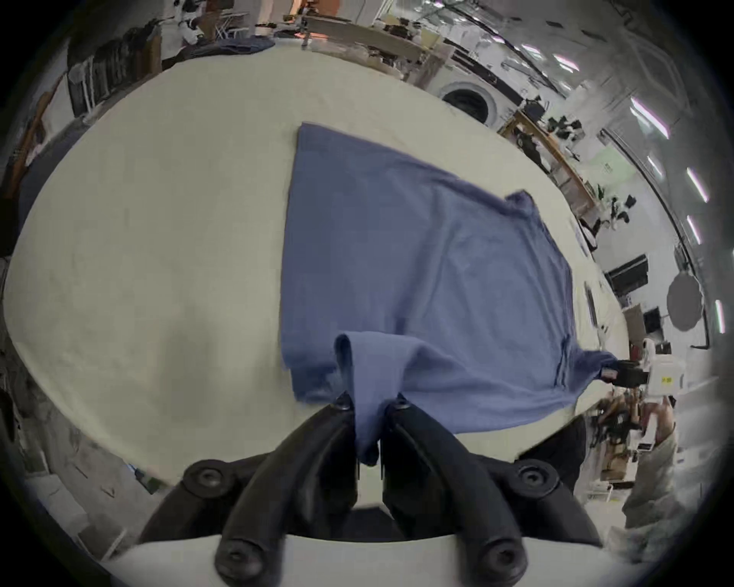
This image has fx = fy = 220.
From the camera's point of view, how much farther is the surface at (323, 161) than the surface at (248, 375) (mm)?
~94 mm
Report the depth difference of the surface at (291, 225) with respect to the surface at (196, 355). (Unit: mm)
~66 mm
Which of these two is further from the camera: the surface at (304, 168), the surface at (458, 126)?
the surface at (458, 126)
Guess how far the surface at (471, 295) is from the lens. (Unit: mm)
~271 mm
